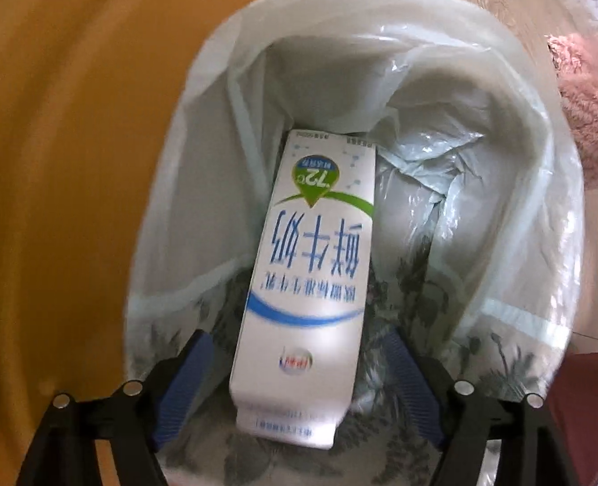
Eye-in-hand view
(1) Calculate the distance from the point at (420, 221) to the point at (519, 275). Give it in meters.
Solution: Approx. 0.096 m
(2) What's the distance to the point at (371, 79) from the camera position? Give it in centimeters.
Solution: Approx. 13.3 cm
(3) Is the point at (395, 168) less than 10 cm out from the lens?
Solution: No
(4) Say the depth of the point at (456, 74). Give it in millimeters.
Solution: Approx. 105 mm
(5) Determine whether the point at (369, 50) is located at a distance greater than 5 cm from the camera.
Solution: Yes
